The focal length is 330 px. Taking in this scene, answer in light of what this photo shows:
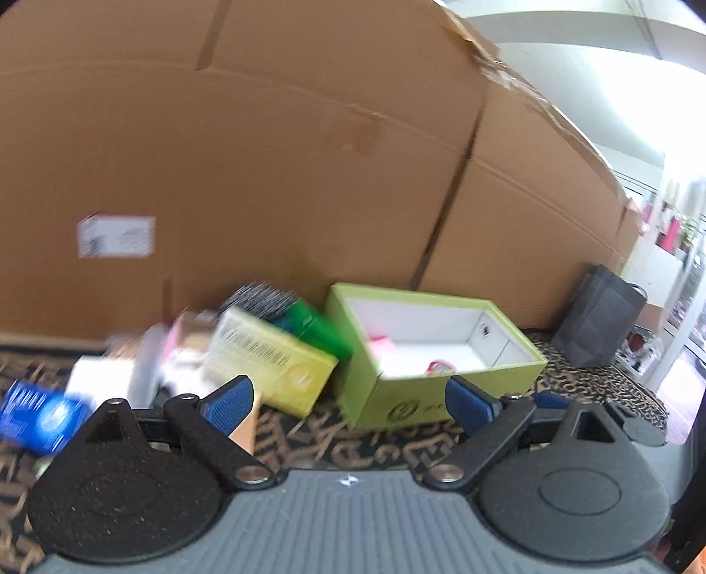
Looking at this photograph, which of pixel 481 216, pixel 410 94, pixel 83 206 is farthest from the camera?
pixel 481 216

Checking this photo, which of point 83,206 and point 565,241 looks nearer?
point 83,206

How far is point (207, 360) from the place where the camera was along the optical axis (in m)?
0.300

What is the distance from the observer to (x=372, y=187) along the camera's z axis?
0.377m

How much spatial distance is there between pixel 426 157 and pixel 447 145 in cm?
3.9

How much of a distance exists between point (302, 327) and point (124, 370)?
205 mm

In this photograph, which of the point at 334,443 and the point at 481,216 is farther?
the point at 481,216

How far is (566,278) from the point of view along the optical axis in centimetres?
68.4

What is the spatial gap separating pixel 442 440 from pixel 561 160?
0.535 metres

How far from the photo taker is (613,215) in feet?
2.140

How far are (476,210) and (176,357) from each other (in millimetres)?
448

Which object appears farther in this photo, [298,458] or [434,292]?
[434,292]

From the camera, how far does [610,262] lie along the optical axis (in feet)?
2.497

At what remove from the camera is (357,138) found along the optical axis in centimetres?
33.9

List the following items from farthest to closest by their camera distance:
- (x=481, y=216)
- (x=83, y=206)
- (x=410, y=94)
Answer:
(x=481, y=216) → (x=410, y=94) → (x=83, y=206)

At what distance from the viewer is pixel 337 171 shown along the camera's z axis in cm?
35.0

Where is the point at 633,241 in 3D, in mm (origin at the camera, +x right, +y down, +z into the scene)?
(928, -235, 787)

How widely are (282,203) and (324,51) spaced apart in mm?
184

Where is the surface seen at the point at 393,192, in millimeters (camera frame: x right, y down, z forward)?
(48, -148, 391)

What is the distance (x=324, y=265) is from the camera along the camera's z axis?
16.05 inches

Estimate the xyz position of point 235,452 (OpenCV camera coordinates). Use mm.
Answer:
(-29, 33, 70)

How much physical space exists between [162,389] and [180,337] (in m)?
0.065

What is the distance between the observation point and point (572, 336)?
67.9cm
